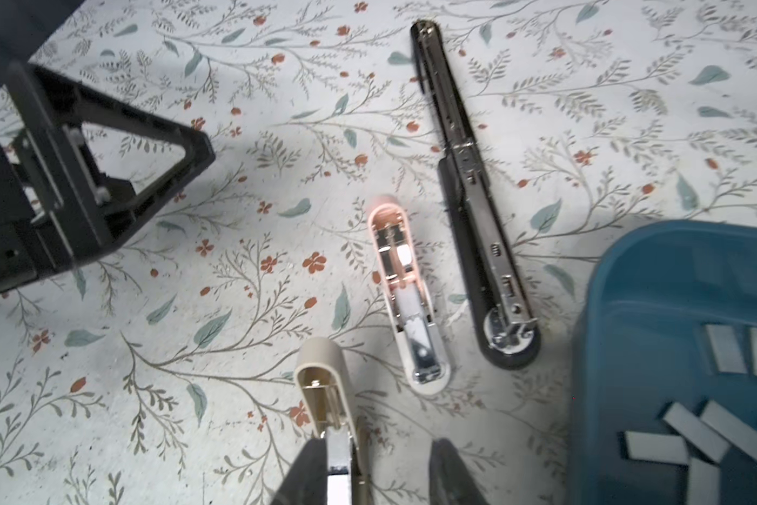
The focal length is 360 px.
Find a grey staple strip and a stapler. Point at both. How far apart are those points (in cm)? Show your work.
Grey staple strip: at (728, 353), depth ≈ 20.2 cm
Stapler: at (407, 297), depth ≈ 22.3 cm
Offset across the image ≈ 17.9 cm
Depth offset = 22.3 - 20.2 = 2.1 cm
Total distance = √(offset across the image² + depth offset²) = √(17.9² + 2.1²) = 18.0 cm
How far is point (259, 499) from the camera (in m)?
0.208
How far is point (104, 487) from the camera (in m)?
0.222
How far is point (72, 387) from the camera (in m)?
0.253
